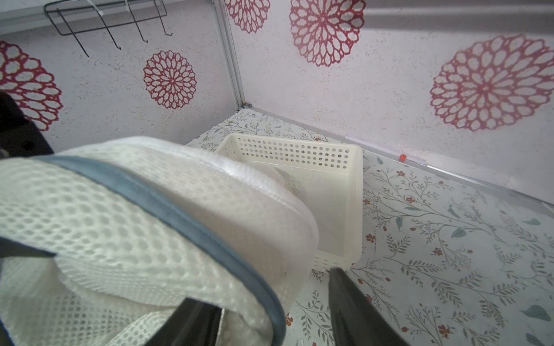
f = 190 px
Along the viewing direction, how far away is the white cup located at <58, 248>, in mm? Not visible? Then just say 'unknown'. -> unknown
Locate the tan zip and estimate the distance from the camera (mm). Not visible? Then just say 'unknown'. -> unknown
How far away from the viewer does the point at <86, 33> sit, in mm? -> approx. 467 mm
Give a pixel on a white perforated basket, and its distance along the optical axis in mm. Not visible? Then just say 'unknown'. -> <299, 156>, 500 mm
